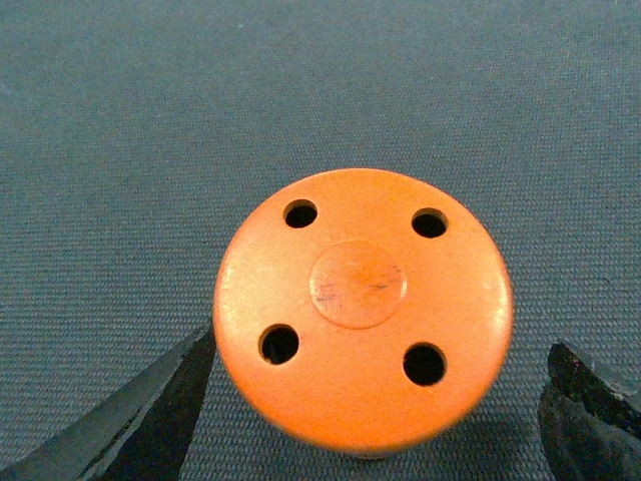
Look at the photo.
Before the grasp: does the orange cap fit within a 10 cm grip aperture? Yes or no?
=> yes
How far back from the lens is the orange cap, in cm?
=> roughly 6.8 cm
